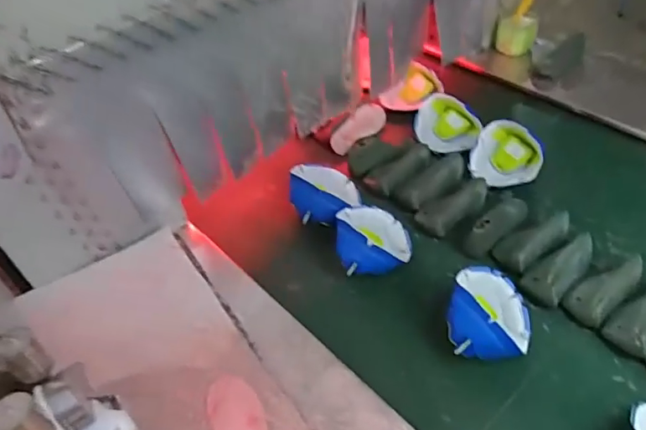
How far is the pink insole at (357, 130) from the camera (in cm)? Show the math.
Endpoints: (330, 144), (383, 109)
Actual span ≈ 13.6 cm
Apparent span = √((383 − 330)² + (144 − 109)²) = 64 px
Focal length ≈ 490 px
Distance from the camera = focal length × actual span ÷ apparent span = 490 × 13.6 ÷ 64 = 104.1 cm
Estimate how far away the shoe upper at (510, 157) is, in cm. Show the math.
Endpoints: (469, 154), (543, 154)
Actual span ≈ 14.0 cm
Apparent span = 543 − 469 = 74 px
Distance from the camera = focal length × actual span ÷ apparent span = 490 × 14.0 ÷ 74 = 92.7 cm
